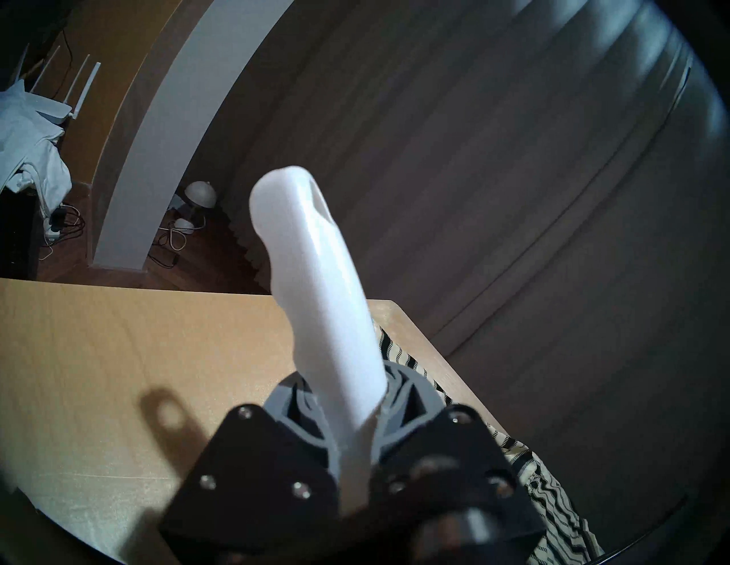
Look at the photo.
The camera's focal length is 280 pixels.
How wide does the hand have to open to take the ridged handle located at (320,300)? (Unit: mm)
The physical width of the ridged handle located at (320,300) comes out to 28mm.

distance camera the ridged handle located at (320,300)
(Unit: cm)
The camera sees the ridged handle located at (320,300) at a depth of 9.0cm.

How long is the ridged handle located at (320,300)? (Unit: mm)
Physically, the ridged handle located at (320,300) is about 91mm in length.

